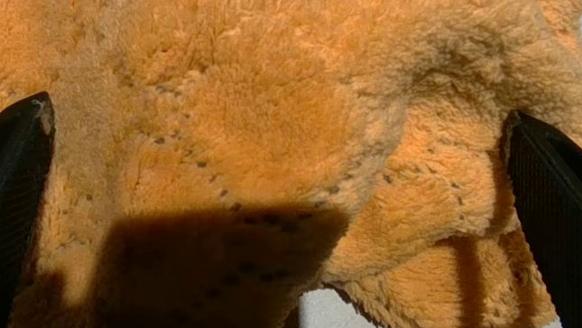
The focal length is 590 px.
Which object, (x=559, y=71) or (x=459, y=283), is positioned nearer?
(x=559, y=71)

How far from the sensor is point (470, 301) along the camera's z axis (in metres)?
0.138

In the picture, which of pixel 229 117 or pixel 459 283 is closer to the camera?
pixel 229 117

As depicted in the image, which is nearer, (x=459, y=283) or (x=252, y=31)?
(x=252, y=31)

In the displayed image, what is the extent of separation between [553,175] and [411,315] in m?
0.058

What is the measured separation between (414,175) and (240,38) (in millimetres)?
48

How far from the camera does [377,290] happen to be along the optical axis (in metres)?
0.145

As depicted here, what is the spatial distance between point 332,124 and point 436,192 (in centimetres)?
3.8

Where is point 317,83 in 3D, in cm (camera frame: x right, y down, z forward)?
(0.4, -1.3, 9.3)

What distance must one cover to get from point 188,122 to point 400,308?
0.255ft

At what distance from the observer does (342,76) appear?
0.306 feet

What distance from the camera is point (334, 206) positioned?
9.6cm

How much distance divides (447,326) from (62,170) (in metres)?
0.094

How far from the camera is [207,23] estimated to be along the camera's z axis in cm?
9.3

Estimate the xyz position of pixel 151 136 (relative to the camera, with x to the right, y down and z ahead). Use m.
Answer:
(-0.023, -0.004, 0.095)

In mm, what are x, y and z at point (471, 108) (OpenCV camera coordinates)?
(34, -11, 117)

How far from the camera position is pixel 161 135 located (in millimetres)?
94

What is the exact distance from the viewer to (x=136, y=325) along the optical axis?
94 millimetres

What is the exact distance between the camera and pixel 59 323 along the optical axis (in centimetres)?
10.3

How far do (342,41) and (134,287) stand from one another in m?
0.052

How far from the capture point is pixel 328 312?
0.156 metres
